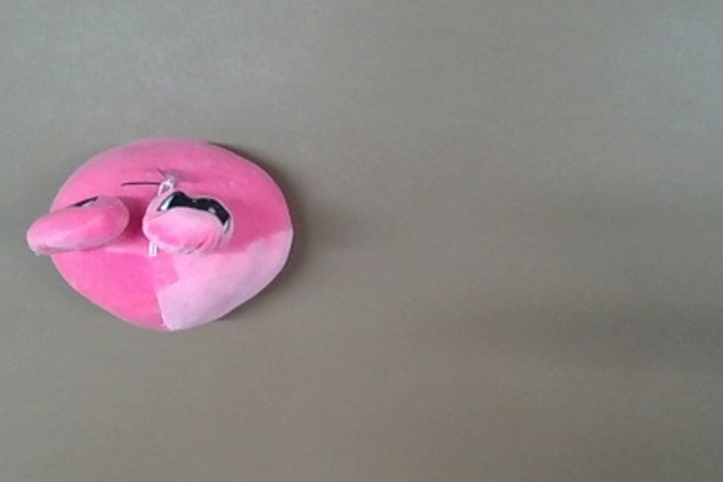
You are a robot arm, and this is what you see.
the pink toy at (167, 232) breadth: 0.155 m
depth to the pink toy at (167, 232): 0.429 m
